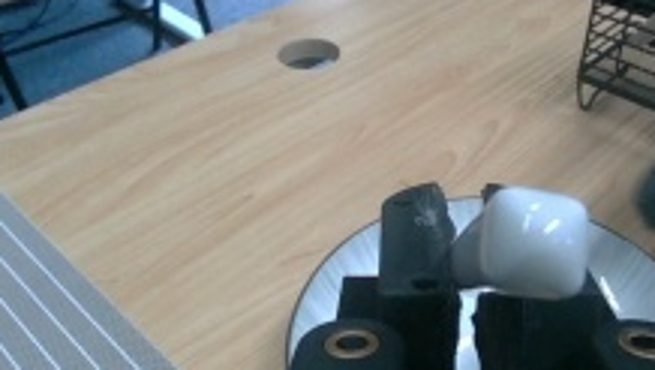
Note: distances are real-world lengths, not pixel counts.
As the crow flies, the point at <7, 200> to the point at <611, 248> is 34.7 centimeters.
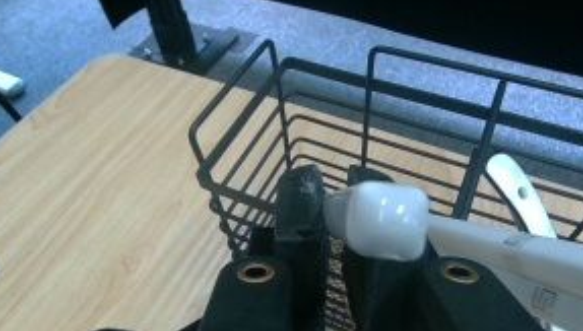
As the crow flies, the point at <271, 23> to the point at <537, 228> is 147.1 centimeters.
